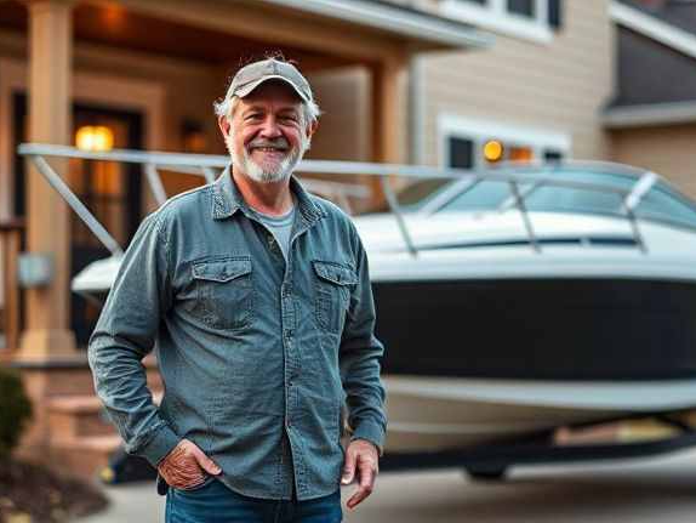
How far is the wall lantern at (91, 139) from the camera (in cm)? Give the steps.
Edges: (74, 137), (114, 138)
Actual span ≈ 36.6 cm
Apparent span = √((114 - 74)² + (138 - 137)²) = 40 px
Focal length ≈ 1440 px
Depth = focal length · actual span / apparent span = 1440 · 36.6 / 40 = 1317.6 cm
